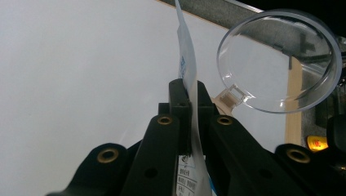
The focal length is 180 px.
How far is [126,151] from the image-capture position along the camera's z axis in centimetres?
6.4

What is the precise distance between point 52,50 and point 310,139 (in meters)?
1.359

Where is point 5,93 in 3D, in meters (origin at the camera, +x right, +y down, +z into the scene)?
(-0.215, -0.006, 0.225)

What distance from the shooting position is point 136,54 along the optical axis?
0.282 meters

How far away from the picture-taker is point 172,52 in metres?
0.297

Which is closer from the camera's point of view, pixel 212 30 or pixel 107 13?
pixel 107 13

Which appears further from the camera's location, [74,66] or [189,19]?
[189,19]

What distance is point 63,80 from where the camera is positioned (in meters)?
0.245

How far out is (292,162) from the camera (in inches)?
2.38

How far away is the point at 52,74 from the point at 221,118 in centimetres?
25.6

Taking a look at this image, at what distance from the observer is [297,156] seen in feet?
0.215

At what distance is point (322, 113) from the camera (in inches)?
45.92

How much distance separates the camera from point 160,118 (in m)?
0.082

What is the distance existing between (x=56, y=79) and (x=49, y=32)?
8.4 cm

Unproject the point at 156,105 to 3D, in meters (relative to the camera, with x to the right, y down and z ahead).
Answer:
(-0.023, 0.011, 0.257)

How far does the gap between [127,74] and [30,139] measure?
145 millimetres

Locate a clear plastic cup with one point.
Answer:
(281, 61)

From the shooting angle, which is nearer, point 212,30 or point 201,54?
point 201,54
